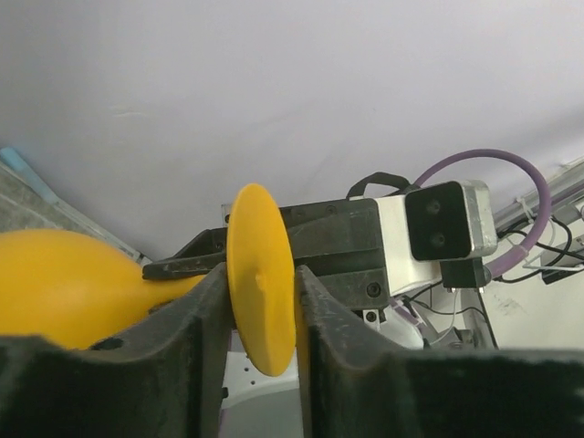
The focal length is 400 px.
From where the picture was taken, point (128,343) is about 7.3cm away.
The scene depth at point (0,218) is 55.7cm.
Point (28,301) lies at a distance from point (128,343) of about 10.0cm.
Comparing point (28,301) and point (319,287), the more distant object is point (28,301).
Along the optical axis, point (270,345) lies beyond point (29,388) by 11.1cm.
